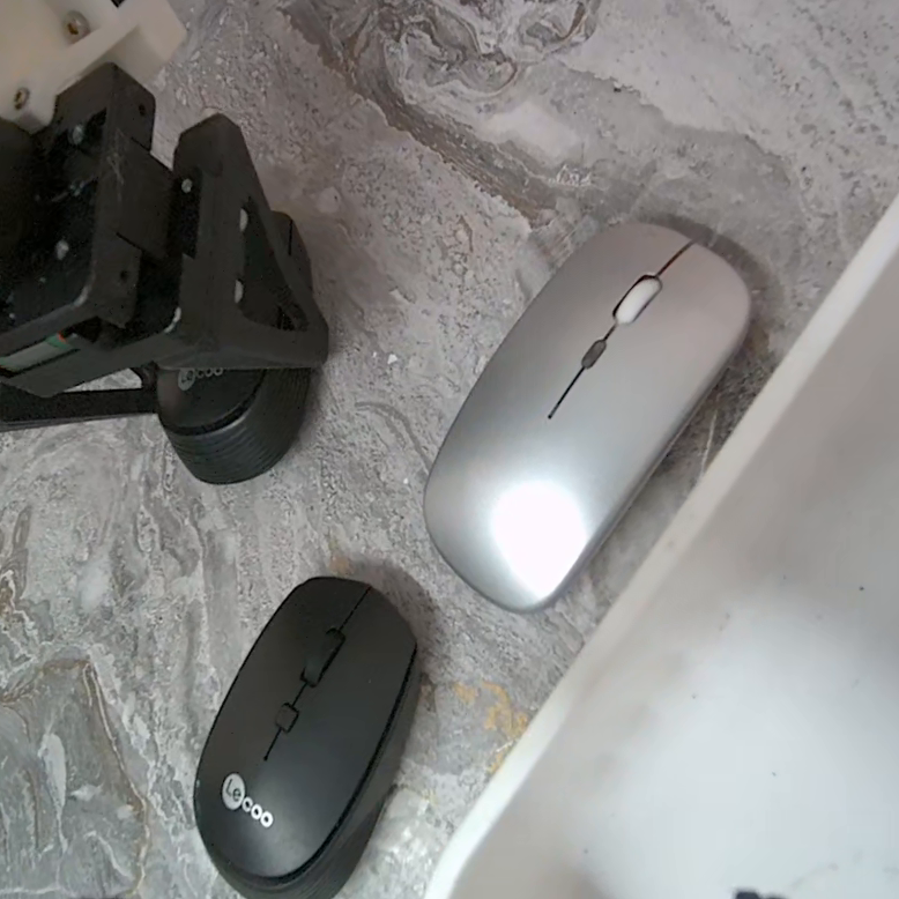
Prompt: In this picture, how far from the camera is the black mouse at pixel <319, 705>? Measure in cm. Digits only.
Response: 22.8

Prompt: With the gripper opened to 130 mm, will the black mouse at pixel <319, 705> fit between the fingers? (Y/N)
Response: Y

